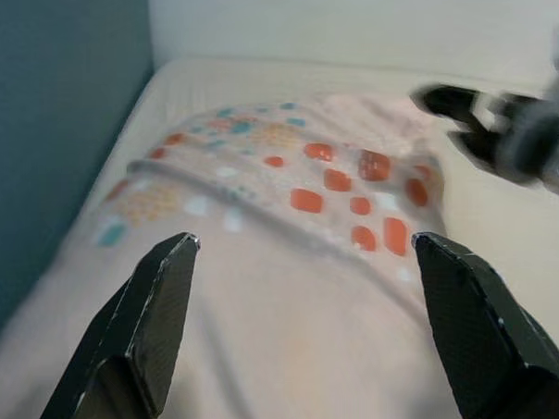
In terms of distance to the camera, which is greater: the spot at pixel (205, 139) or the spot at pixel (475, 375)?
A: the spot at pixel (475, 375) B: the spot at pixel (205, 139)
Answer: B
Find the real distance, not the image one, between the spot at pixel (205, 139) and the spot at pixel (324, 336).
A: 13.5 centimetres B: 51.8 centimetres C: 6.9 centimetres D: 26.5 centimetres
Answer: D
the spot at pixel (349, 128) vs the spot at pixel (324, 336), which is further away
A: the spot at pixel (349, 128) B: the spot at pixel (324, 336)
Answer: A
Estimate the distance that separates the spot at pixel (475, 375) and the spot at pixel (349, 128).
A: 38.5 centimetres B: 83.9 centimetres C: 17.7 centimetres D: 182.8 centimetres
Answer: A
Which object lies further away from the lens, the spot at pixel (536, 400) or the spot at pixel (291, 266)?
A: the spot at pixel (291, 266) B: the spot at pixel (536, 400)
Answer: A
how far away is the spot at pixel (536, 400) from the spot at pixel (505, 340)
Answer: 1.0 centimetres
